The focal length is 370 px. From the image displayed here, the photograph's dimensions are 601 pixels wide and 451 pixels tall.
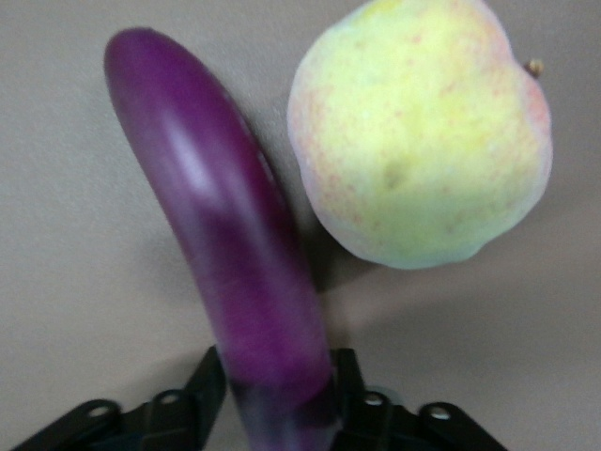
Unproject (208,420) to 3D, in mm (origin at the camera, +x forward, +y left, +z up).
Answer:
(133, 35, -70)

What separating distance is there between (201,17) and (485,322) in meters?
0.17

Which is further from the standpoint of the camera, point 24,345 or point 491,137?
point 24,345

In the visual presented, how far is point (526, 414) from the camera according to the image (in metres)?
0.17

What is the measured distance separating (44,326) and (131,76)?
10.9cm

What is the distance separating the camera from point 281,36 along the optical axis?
140mm

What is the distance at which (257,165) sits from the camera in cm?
12.0

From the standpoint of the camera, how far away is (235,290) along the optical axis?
117 mm

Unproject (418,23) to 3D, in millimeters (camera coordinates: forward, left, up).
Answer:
(81, -26, 47)

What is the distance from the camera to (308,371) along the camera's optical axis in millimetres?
126

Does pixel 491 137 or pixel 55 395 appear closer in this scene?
pixel 491 137

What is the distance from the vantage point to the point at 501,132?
0.260ft

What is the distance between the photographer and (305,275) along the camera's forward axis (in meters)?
0.13

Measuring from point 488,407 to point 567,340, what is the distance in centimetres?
4.6

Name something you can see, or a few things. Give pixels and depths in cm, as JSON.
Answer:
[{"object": "purple eggplant", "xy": [226, 243], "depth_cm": 11.5}, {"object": "pale peach", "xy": [423, 131], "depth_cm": 7.9}]

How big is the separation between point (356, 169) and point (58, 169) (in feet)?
0.40

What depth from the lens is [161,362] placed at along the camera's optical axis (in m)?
0.15

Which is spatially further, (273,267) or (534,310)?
(534,310)
